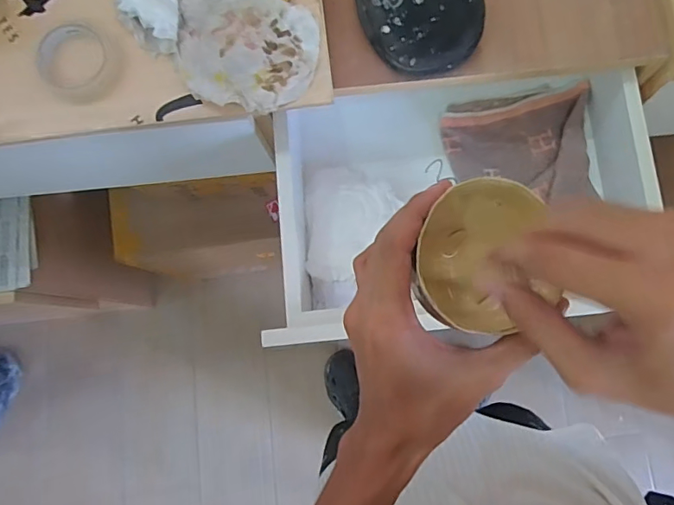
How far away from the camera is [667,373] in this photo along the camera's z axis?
18.0 centimetres

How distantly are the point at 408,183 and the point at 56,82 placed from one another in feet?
1.499

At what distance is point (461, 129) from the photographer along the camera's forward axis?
0.740 meters

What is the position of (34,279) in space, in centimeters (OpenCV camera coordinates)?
(-52.6, 4.6, 91.5)

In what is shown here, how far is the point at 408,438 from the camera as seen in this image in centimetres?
26.7

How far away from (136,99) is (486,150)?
492mm

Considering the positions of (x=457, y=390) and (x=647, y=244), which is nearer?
(x=647, y=244)

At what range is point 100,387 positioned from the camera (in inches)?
55.14

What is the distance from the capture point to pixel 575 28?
24.15 inches

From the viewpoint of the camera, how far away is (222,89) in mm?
573

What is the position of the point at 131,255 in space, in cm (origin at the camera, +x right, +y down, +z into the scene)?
(-41.6, 0.5, 105.4)

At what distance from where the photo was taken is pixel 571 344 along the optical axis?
0.664 feet

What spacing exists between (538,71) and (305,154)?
34.6 centimetres

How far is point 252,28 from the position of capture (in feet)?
1.922

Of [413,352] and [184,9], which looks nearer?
[413,352]

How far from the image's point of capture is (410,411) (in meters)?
0.262

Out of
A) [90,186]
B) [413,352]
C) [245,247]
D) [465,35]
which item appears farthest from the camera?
[245,247]

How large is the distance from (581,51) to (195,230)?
886 millimetres

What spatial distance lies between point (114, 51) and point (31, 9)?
0.116m

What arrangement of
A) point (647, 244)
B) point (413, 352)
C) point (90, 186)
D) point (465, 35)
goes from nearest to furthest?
point (647, 244) < point (413, 352) < point (465, 35) < point (90, 186)

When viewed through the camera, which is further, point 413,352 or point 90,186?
point 90,186

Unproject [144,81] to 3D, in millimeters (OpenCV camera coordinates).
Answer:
(-226, -205, 608)

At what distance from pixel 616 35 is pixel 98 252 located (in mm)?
1061
